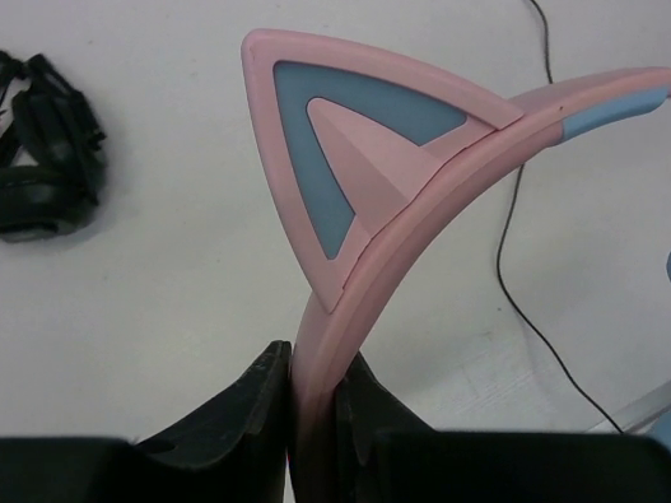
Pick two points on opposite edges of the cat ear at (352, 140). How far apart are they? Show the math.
Physical size ≈ 3.9 cm
Opposite edges: (247, 38), (411, 198)
Size in pixels = √((411 − 247)² + (198 − 38)²) = 229 px
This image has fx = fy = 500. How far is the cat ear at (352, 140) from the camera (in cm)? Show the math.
Distance = focal length × physical size / size in pixels = 500 × 3.9 / 229 = 8.5 cm
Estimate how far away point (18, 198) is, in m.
0.377
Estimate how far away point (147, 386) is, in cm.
43.1
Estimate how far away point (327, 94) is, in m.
0.086
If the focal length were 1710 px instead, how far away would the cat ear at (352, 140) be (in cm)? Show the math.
Distance = focal length × physical size / size in pixels = 1710 × 3.9 / 229 = 29.1 cm
